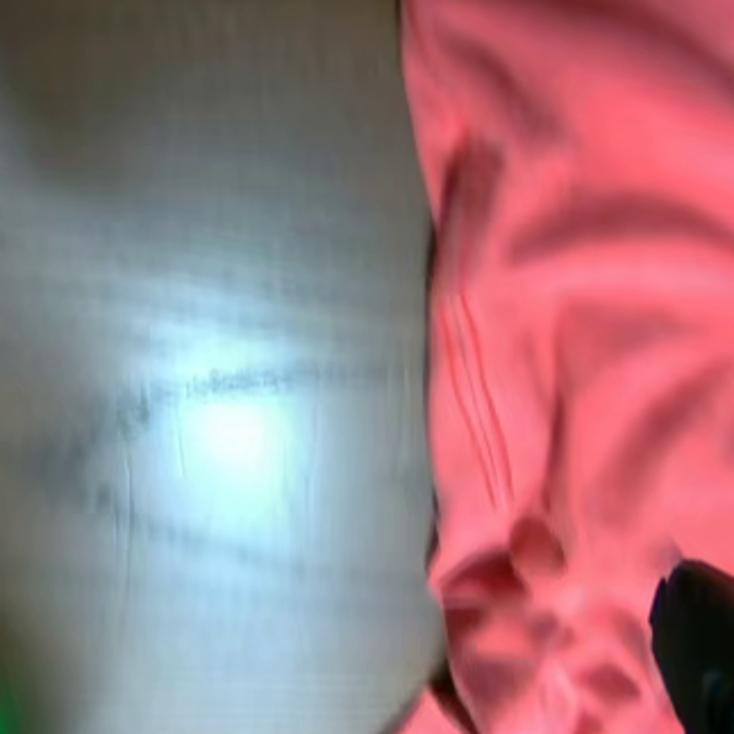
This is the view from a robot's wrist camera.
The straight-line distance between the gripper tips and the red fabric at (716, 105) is 14.5 cm.
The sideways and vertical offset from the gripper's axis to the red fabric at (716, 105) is 9.4 cm right and 4.8 cm up.
